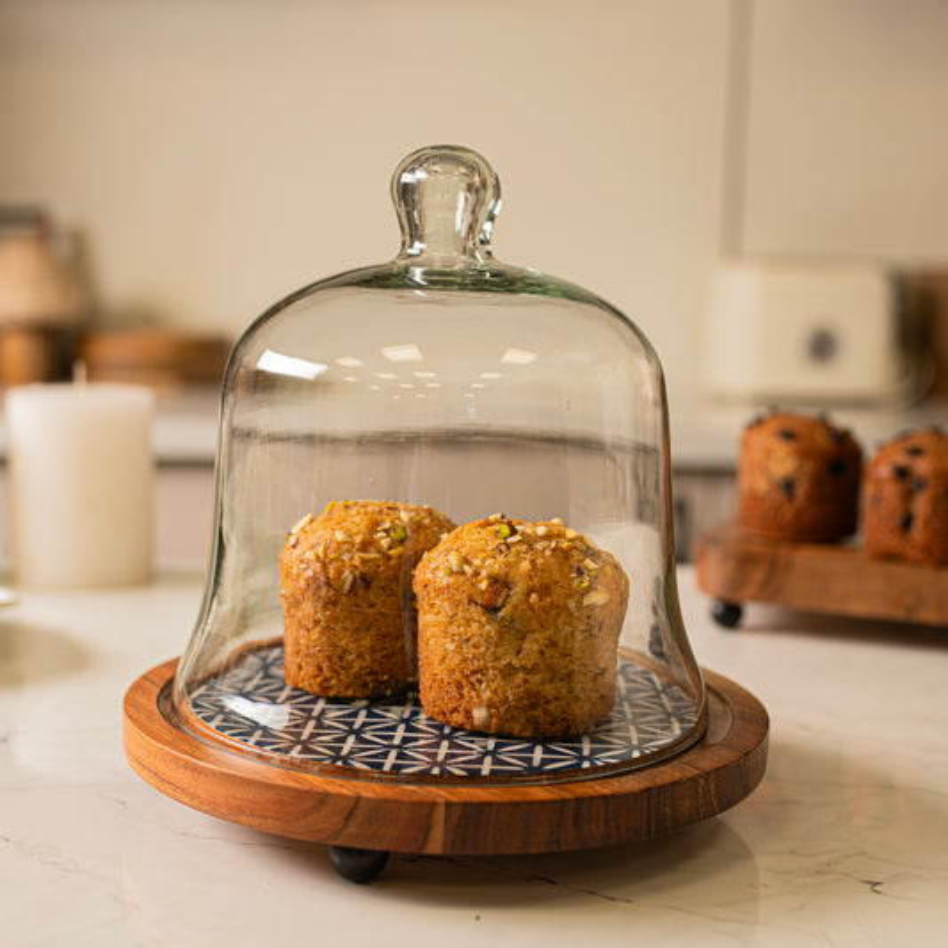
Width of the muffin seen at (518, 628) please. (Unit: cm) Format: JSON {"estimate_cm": 7.9}
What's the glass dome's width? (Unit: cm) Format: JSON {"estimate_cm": 18.9}
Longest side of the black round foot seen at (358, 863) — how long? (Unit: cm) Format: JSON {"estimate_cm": 1.9}
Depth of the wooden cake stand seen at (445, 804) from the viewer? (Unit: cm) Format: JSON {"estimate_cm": 62.7}
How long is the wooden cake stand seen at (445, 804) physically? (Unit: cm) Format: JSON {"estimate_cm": 21.4}
